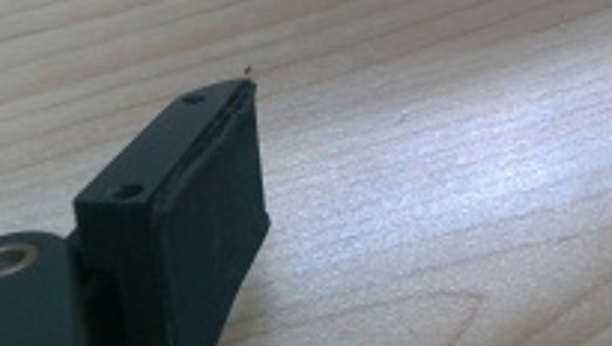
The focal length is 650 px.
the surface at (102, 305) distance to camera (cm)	7.5
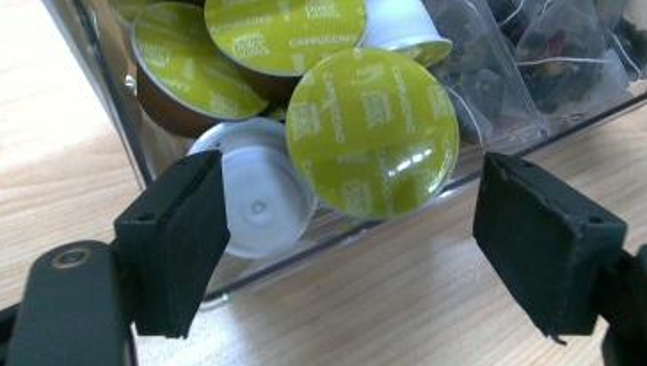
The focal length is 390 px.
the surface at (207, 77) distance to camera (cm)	13.3
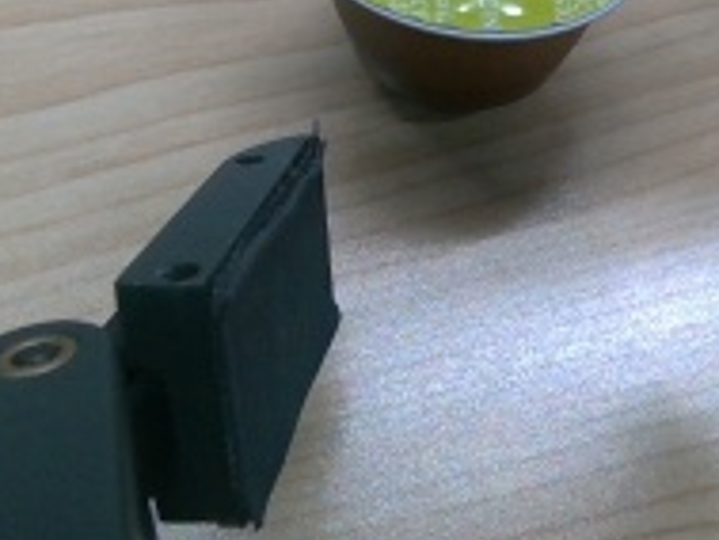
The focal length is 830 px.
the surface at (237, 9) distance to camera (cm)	14.9
